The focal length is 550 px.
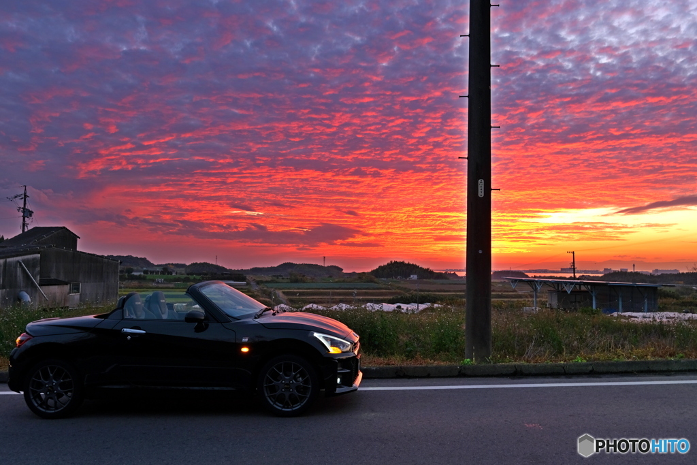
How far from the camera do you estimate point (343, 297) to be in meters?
61.8

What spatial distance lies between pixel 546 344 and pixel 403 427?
4.77 meters

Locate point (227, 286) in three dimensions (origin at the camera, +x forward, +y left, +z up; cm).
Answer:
(720, 161, -72)

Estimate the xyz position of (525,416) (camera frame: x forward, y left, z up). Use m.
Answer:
(5.76, -1.87, -1.94)

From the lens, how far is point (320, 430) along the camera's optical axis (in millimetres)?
5391

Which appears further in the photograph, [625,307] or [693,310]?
[625,307]

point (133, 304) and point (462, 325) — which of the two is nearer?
point (133, 304)

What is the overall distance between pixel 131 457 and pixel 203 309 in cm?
190

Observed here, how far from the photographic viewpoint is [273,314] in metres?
6.90

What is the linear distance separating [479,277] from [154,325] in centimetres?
479

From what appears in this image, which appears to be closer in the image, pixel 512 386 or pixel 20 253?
pixel 512 386

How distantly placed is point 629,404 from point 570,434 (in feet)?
4.84

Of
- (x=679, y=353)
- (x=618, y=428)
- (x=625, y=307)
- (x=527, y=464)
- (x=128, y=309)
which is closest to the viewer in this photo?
(x=527, y=464)

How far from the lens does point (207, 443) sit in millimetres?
5043

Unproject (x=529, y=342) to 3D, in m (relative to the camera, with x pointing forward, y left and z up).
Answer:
(9.54, -3.16, -1.93)

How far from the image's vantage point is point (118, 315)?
6.41m

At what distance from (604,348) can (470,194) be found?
364 cm

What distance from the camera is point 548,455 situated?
459 centimetres

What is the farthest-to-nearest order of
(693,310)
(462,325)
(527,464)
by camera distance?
(693,310) → (462,325) → (527,464)

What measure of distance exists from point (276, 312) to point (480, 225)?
11.5 ft

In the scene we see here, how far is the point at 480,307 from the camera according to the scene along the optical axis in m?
8.45

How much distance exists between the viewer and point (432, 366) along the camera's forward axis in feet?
25.9

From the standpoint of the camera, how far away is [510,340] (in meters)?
9.59
